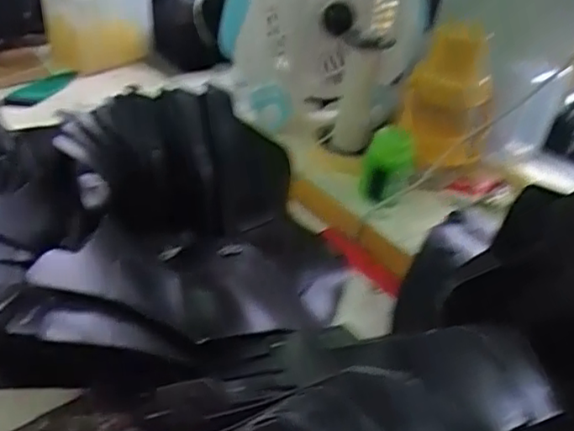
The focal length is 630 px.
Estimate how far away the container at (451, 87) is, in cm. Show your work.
Edge pixels: (464, 21), (433, 170)
True size ≈ 16.0 cm
Size in the image = √((464 − 433)² + (170 − 21)²) = 152 px
Distance = focal length × true size / size in the image = 630 × 16.0 / 152 = 66.3 cm
